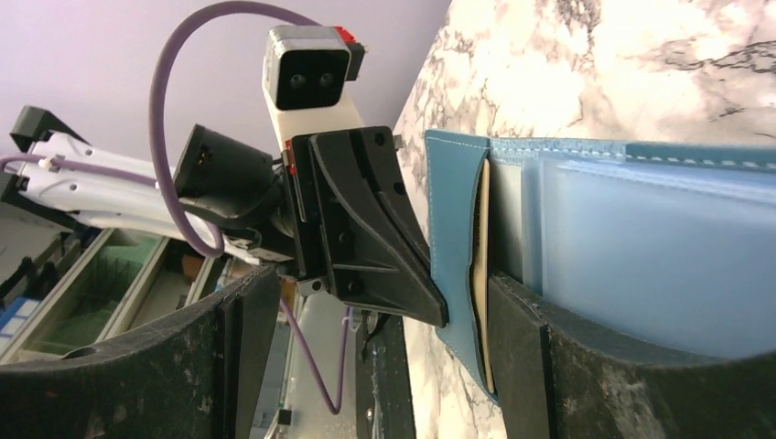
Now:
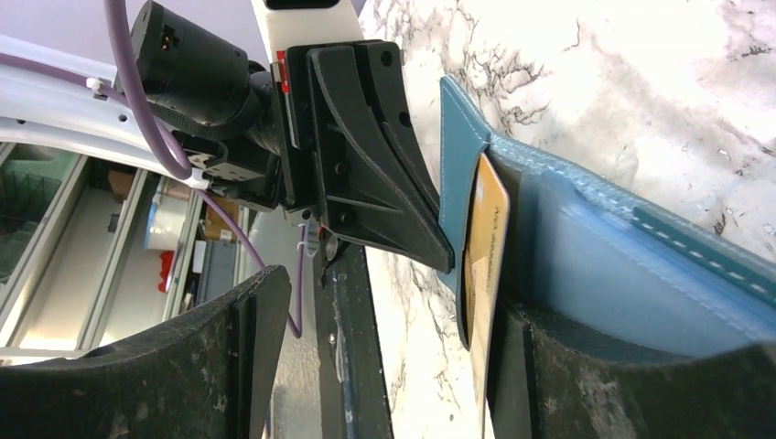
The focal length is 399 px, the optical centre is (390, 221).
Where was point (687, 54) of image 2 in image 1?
[674, 118]
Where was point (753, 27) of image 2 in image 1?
[726, 92]
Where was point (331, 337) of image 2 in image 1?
[369, 413]
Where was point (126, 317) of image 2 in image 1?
hidden
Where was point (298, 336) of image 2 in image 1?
[335, 410]
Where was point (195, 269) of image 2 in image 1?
hidden
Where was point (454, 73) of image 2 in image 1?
hidden
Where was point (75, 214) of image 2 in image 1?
[150, 295]
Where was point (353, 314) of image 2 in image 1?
[390, 387]
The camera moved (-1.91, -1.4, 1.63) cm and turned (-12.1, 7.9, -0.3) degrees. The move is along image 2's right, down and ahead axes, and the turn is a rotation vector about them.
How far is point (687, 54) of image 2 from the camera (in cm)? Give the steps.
In image 1: (674, 118)
Lens distortion: small
Corrected for the turn = (674, 118) rotated by (12.1, -7.9, 0.3) degrees = (616, 36)
Parallax in x = 616 - 687 = -71 px
Pixels from centre = 616 - 390 = 226 px
Depth = (focal length · move right - pixels from centre · move ahead) / parallax = (399 · (-1.91) - 226 · 1.63) / (-71) = (-762.09 - 368.38) / (-71) = -1130.47 / (-71) = 15.9 cm
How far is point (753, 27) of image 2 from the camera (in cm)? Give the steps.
In image 1: (726, 92)
Lens distortion: small
Corrected for the turn = (726, 92) rotated by (12.1, -7.9, 0.3) degrees = (667, 12)
Parallax in x = 667 - 753 = -86 px
Pixels from centre = 667 - 390 = 277 px
Depth = (focal length · move right - pixels from centre · move ahead) / parallax = (399 · (-1.91) - 277 · 1.63) / (-86) = (-762.09 - 451.51) / (-86) = -1213.6 / (-86) = 14.1 cm
